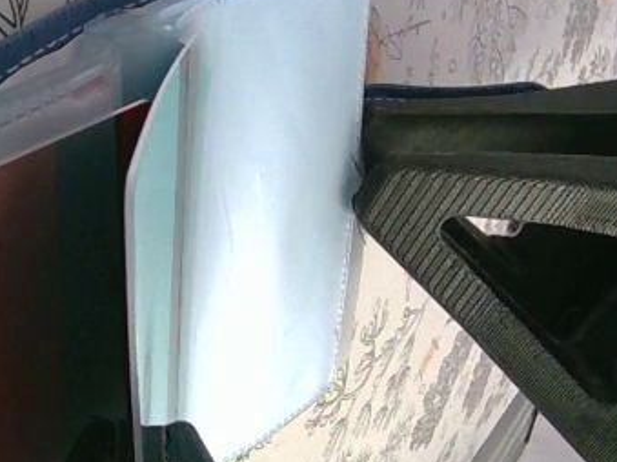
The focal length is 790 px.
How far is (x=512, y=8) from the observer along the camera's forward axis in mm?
287

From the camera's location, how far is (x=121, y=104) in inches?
3.97

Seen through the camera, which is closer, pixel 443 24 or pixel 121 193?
pixel 121 193

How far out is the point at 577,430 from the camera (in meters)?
0.17

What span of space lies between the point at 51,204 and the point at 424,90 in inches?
4.47

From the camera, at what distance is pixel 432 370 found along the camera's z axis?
1.160ft

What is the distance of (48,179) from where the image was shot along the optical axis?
93mm

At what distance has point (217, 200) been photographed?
12.7 cm

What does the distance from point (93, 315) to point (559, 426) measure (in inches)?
4.15

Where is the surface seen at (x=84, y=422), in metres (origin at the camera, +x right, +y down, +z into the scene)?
(-0.034, 0.029, 0.117)

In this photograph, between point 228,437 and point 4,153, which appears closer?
point 4,153

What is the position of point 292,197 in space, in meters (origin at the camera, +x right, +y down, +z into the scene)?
(-0.003, -0.006, 0.147)

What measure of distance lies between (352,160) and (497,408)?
440 millimetres

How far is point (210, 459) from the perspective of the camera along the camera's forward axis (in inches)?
3.18

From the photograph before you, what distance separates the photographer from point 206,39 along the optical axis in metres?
0.11

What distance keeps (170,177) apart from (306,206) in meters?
0.04

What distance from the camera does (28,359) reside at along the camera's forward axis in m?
0.10

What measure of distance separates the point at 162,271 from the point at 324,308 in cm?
5.9

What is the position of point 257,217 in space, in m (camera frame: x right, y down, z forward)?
(-0.009, -0.002, 0.139)

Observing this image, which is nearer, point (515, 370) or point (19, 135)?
point (19, 135)

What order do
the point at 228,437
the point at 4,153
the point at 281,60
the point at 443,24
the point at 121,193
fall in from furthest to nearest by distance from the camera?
the point at 443,24, the point at 228,437, the point at 281,60, the point at 121,193, the point at 4,153

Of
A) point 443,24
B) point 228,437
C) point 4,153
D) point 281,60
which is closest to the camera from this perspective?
point 4,153

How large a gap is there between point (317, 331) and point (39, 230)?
89 mm
